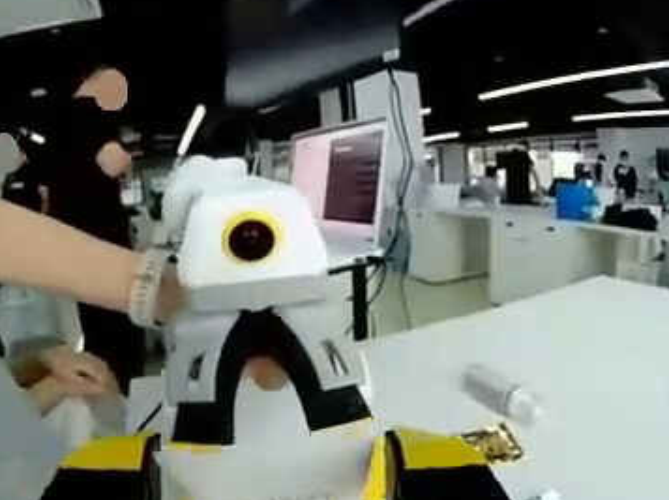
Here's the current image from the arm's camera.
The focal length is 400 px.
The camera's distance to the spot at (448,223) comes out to 11.9 feet.
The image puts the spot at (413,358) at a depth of 1.9 feet.
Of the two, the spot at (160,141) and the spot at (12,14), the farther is the spot at (160,141).
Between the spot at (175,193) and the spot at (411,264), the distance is 12.6 feet.
